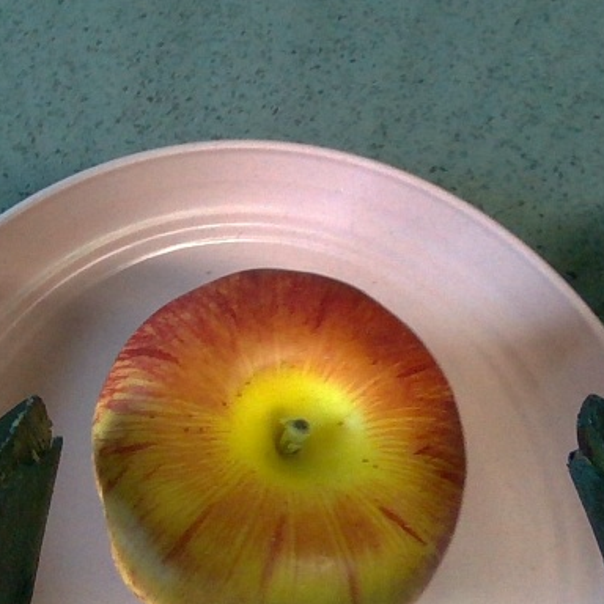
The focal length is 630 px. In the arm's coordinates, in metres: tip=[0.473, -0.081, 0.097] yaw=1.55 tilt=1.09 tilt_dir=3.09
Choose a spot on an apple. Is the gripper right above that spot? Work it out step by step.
Apple: at (280, 452)
Going straight down, the gripper lands at: (298, 412)
Error right in the image: about -0.003 m
Error up in the image: about -0.007 m
Image right, in the arm's axes = (cos(yaw), sin(yaw)) = (cos(1.55), sin(1.55)) = (0.021, 1.000)
Image up, in the arm's axes = (-sin(yaw), cos(yaw)) = (-1.000, 0.021)
Move = error right * image right + error up * image up = -0.003 * (0.021, 1.000) + (-0.007) * (-1.000, 0.021) = (0.007, -0.003) m
Target = tip + move = (0.473, -0.081) + (0.007, -0.003) = (0.480, -0.084) m
Length of the move = sqrt(0.007^2 + (-0.003)^2) = 0.008 m
Lined up (within 0.02 m)? 0.008 < 0.02, so yes
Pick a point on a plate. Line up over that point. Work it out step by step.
Plate: at (137, 225)
Going straight down, the gripper lands at: (298, 412)
Error right in the image: about -0.036 m
Error up in the image: about 0.069 m
Image right, in the arm's axes = (cos(yaw), sin(yaw)) = (cos(1.55), sin(1.55)) = (0.021, 1.000)
Image up, in the arm's axes = (-sin(yaw), cos(yaw)) = (-1.000, 0.021)
Move = error right * image right + error up * image up = -0.036 * (0.021, 1.000) + 0.069 * (-1.000, 0.021) = (-0.070, -0.035) m
Target = tip + move = (0.473, -0.081) + (-0.070, -0.035) = (0.403, -0.116) m
Length of the move = sqrt((-0.070)^2 + (-0.035)^2) = 0.078 m
Already lined up (within 0.02 m)? 0.078 >= 0.02, so no
